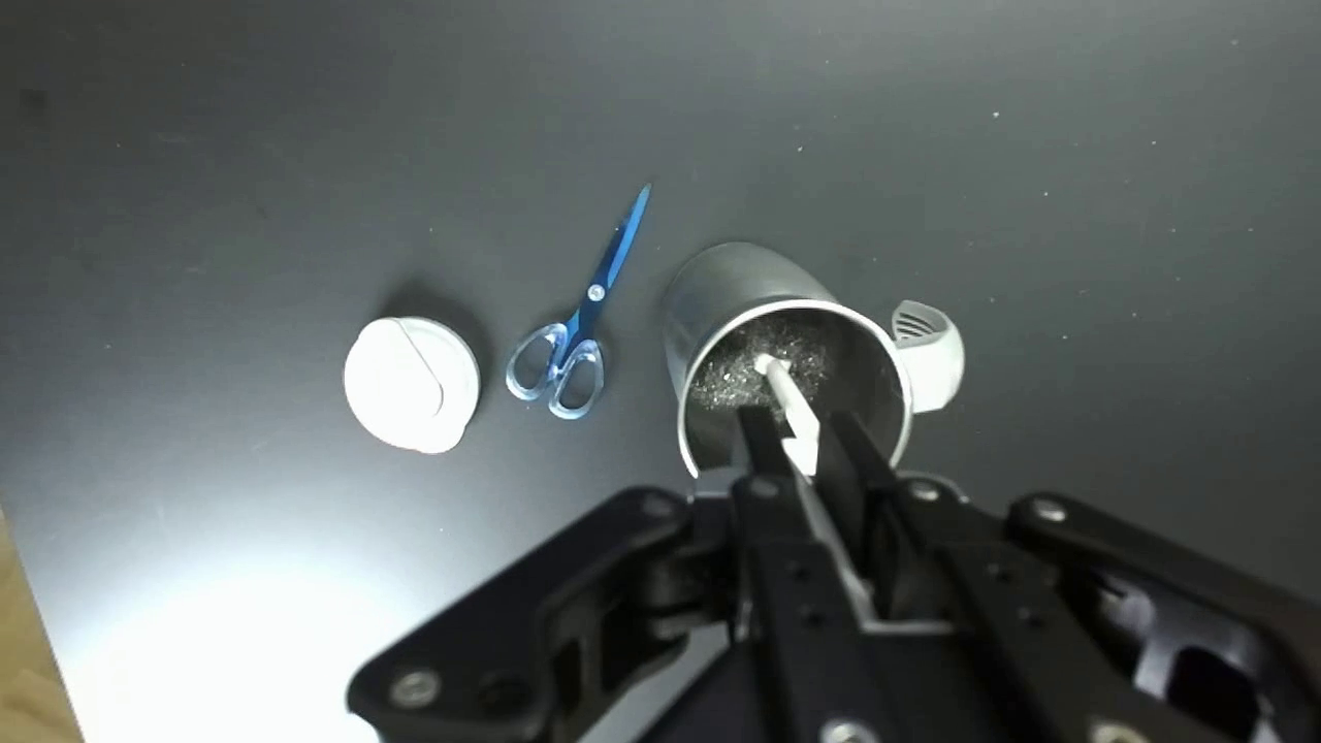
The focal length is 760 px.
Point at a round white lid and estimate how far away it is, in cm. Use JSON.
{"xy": [410, 367], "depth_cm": 49.1}
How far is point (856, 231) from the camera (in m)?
0.486
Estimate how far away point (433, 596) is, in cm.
54.9
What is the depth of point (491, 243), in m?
0.488
